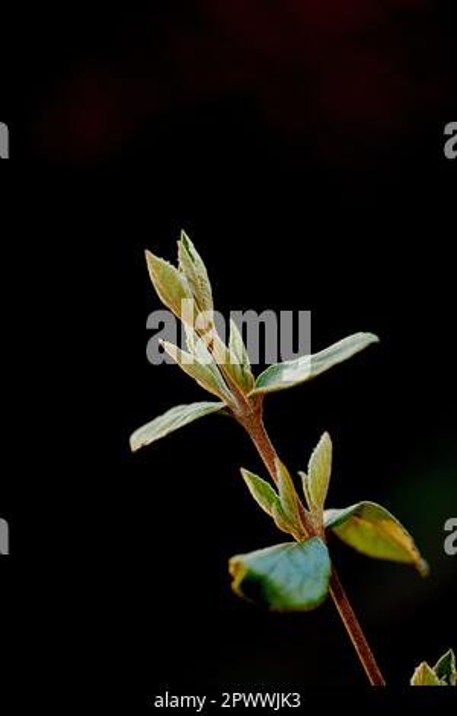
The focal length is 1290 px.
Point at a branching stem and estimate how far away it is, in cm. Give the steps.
Position in the image: (337, 588)
Edge pixels: (249, 412), (380, 683)
Size in the image = sqrt((380 - 249)^2 + (683 - 412)^2) = 301 px
Actual size ≈ 7.8 cm
Depth = focal length * actual size / size in the image = 1290 * 7.8 / 301 = 33.4 cm
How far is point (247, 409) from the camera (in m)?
0.347
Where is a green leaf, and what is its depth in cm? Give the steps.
Position in the image: (311, 364)
Edge pixels: (253, 390), (377, 337)
Size in the image = sqrt((377 - 253)^2 + (390 - 337)^2) = 135 px
Actual size ≈ 3.5 cm
Depth = focal length * actual size / size in the image = 1290 * 3.5 / 135 = 33.4 cm
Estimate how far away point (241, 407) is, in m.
0.348
